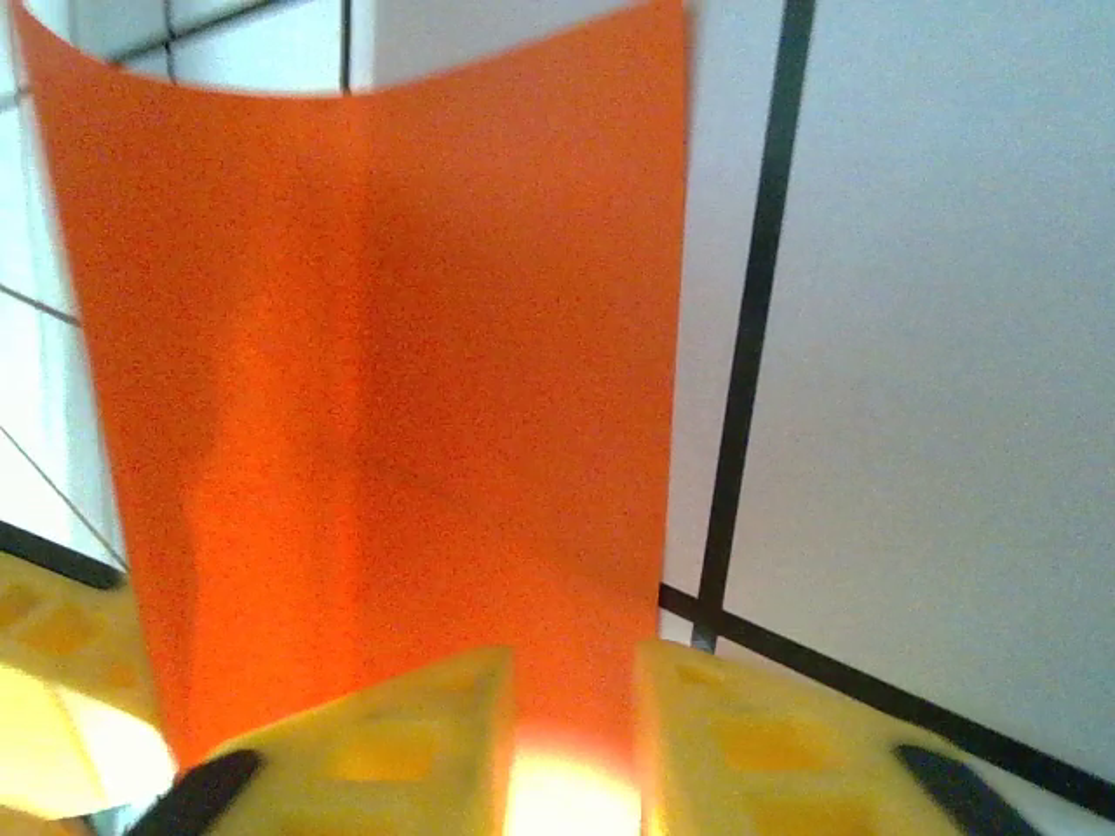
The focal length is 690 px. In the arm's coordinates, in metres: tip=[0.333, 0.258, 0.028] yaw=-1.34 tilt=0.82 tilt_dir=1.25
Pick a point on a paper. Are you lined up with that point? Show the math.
Paper: pixel (384, 349)
Spot straight below the gripper: (645, 642)
Error right in the picture ≈ -0.064 m
Error up in the picture ≈ 0.048 m
Picture right, in the arm's axes = (cos(yaw), sin(yaw)) = (cos(-1.34), sin(-1.34)) = (0.229, -0.973)
Picture up, in the arm's axes = (-sin(yaw), cos(yaw)) = (0.973, 0.229)
Move = error right × picture right + error up × picture up = -0.064 × (0.229, -0.973) + 0.048 × (0.973, 0.229) = (0.032, 0.073) m
Goal = tip + move = (0.333, 0.258) + (0.032, 0.073) = (0.365, 0.331) m
Length of the move = √(0.032² + 0.073²) = 0.080 m
Lined up (within 0.02 m)? 0.080 ≥ 0.02, so no
